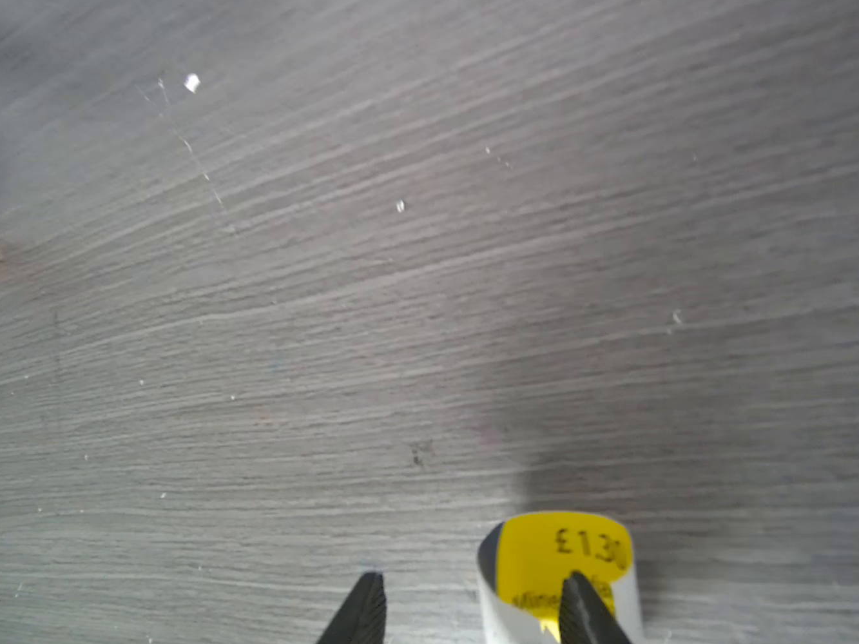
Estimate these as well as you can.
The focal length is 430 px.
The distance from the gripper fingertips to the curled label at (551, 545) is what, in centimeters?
1.8
